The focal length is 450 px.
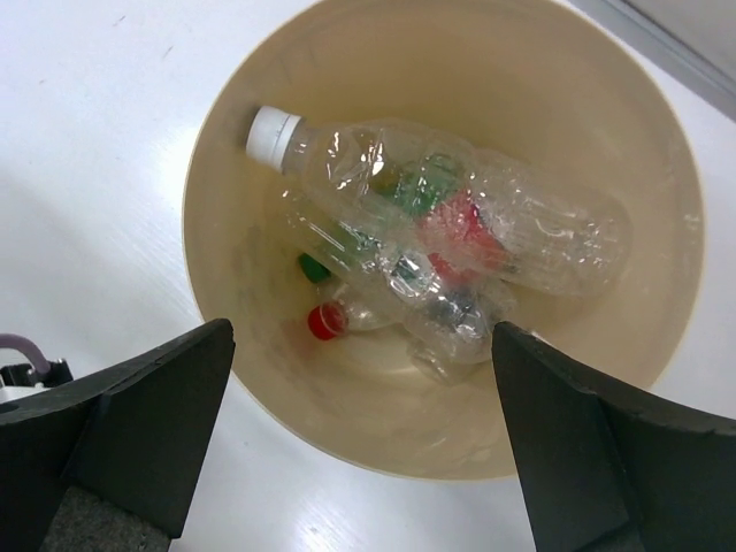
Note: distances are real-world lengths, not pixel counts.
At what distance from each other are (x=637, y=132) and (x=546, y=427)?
0.191m

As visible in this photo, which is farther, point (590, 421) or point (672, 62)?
point (672, 62)

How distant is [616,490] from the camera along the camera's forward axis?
0.072 m

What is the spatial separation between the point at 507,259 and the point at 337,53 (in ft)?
0.559

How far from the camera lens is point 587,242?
273 mm

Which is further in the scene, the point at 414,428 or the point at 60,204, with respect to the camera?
the point at 60,204

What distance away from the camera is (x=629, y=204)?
24.5 centimetres

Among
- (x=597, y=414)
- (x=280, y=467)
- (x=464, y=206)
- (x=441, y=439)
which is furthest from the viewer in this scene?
(x=280, y=467)

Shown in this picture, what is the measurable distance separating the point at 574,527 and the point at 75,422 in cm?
9.3

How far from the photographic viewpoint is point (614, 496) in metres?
0.072

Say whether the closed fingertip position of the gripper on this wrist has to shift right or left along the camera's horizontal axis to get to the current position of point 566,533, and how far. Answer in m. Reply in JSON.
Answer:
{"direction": "right", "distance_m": 0.044}

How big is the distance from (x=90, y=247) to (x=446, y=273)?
356 mm

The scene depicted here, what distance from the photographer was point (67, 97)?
0.464m

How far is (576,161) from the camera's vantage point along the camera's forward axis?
0.899 ft

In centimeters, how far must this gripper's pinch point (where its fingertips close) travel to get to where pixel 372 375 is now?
28.1

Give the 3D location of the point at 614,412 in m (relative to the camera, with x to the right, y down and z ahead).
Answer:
(0.040, 0.023, 0.075)

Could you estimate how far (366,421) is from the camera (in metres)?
0.252

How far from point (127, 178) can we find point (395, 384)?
0.336 m

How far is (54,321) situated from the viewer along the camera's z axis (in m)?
0.434

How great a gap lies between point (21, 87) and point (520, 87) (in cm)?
50.5

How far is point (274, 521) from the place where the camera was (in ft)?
1.349

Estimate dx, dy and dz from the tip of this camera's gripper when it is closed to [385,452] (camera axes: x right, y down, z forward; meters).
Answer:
(0.009, 0.066, 0.065)

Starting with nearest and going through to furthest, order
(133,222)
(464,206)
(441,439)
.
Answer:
(441,439) → (464,206) → (133,222)

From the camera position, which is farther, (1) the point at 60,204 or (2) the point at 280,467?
(1) the point at 60,204

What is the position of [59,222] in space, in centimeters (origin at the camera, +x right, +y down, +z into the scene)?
(-31.9, -5.0, 44.7)

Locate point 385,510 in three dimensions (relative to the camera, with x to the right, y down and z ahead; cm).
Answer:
(0.7, 21.8, 41.3)

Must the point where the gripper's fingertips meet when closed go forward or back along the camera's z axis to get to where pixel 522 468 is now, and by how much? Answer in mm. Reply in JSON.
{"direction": "back", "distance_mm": 31}
